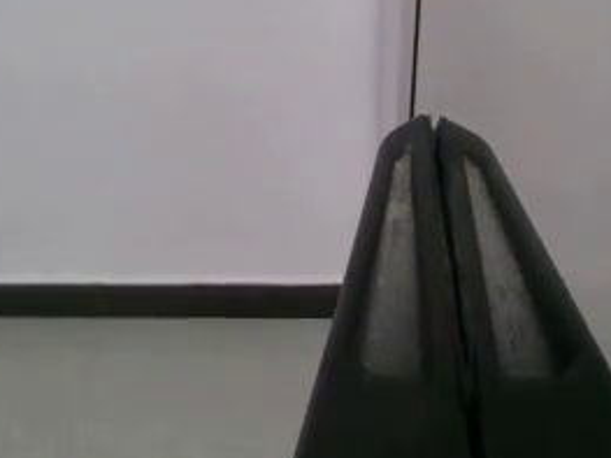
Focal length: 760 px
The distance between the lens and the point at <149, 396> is one hundred ten centimetres.
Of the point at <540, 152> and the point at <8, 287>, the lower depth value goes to the point at <540, 152>.
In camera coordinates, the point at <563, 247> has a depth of sixty-two centimetres.
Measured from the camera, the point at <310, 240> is one hundred six centimetres away.
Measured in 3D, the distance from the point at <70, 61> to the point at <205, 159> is twenty centimetres.
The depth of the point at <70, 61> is eighty-six centimetres.
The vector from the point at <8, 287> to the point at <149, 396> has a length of twenty-seven centimetres.
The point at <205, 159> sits ninety-six centimetres from the camera.
